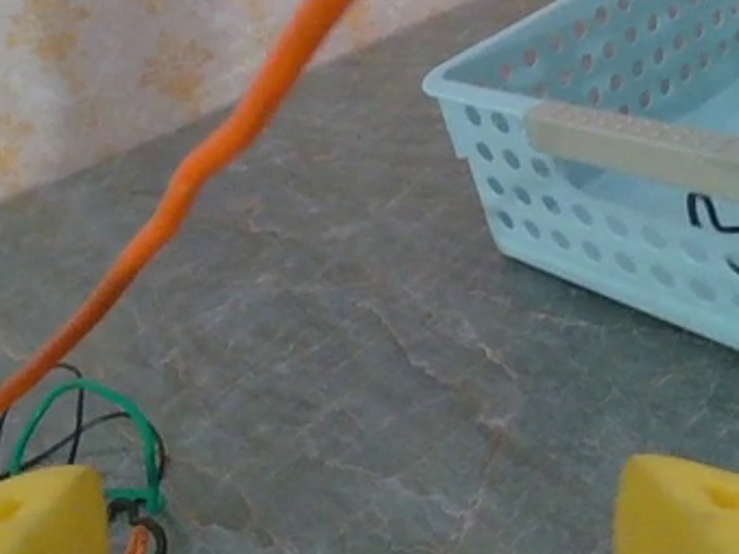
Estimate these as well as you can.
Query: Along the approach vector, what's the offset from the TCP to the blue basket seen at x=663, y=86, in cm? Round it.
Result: 30 cm
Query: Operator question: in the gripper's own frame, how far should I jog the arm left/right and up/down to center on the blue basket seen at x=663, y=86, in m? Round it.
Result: right: 0.14 m, down: 0.06 m
